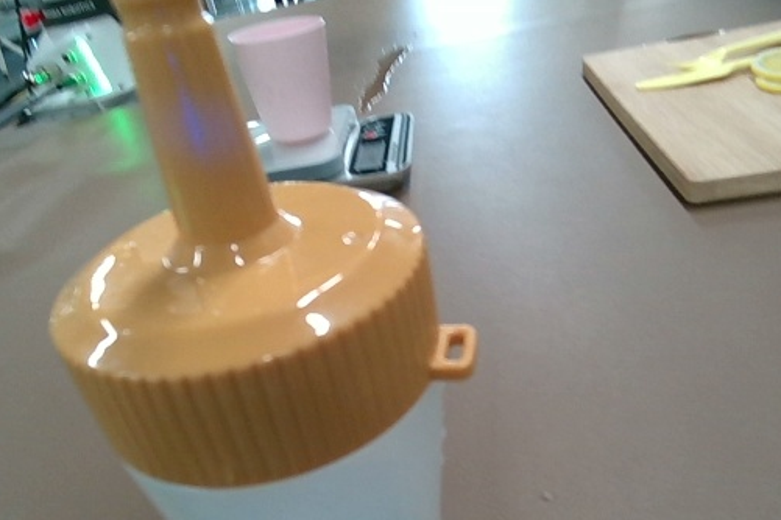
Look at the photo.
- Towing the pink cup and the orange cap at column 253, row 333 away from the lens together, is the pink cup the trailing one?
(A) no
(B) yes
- A
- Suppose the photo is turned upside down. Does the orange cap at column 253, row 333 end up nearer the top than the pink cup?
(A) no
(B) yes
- B
